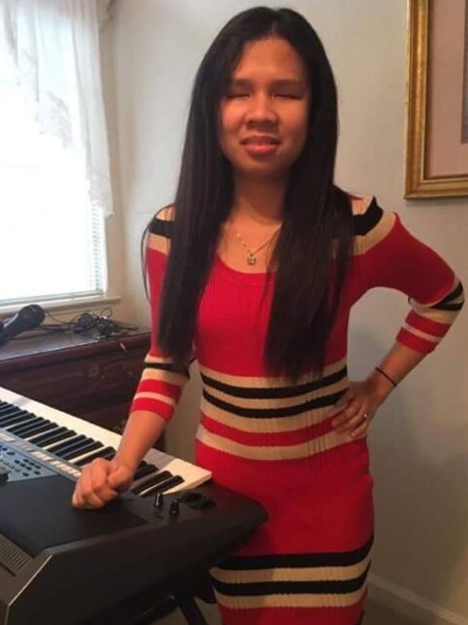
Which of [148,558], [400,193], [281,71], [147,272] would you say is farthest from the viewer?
[400,193]

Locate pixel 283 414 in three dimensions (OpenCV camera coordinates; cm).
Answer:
(8, 16, 93)

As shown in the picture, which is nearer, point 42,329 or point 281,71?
point 281,71

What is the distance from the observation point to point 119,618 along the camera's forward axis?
67 cm

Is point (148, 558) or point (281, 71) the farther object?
point (281, 71)

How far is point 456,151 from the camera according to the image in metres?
1.47

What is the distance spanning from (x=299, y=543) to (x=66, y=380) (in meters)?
1.17

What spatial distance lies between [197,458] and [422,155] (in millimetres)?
992

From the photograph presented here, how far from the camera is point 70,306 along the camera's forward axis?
2382mm

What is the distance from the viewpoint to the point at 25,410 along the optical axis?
1.36 m

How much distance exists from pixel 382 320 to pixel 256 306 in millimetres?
904

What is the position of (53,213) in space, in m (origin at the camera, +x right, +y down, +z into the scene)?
(-0.71, -0.39, 2.34)

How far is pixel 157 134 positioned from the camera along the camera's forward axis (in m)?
2.30

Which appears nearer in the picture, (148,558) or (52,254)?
(148,558)

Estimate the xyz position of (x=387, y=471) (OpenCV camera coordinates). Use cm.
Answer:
(46, 47, 178)

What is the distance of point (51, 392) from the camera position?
6.15 feet

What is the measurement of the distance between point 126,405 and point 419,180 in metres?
1.23

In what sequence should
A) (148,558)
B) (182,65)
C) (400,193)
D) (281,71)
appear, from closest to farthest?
(148,558)
(281,71)
(400,193)
(182,65)

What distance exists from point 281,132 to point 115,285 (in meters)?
1.77

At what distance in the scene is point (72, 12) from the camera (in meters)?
2.16

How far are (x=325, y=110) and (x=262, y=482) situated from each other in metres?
0.59

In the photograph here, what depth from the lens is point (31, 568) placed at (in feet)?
2.19

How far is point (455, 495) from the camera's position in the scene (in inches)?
64.5
